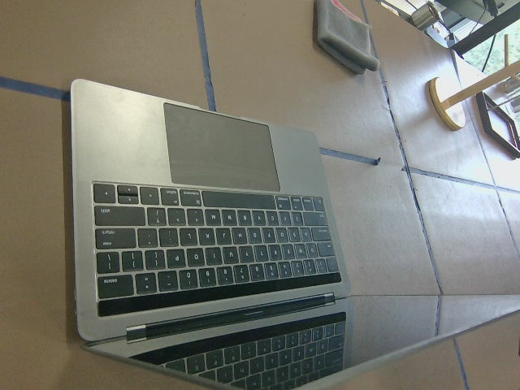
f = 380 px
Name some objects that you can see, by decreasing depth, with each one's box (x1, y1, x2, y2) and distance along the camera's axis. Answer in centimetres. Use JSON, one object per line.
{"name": "metal cylinder", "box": [411, 2, 440, 30], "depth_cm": 99.3}
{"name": "wooden paper towel holder", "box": [427, 60, 520, 130], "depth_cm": 84.9}
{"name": "gray folded cloth", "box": [316, 0, 379, 74], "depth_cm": 62.4}
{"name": "silver laptop", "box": [72, 80, 349, 345], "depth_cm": 34.9}

